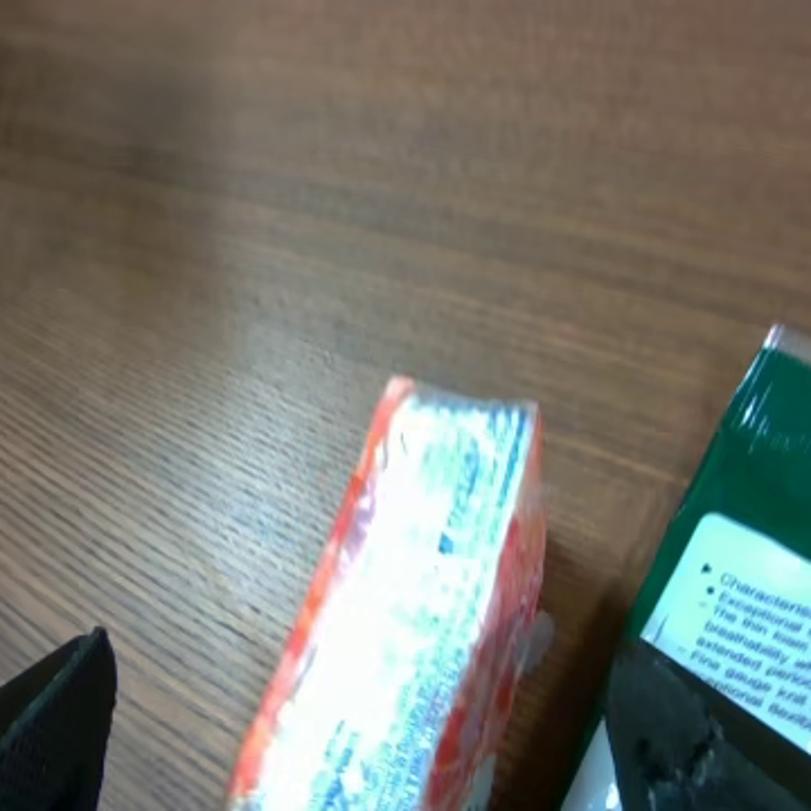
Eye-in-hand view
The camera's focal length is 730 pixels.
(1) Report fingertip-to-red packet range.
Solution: 7 mm
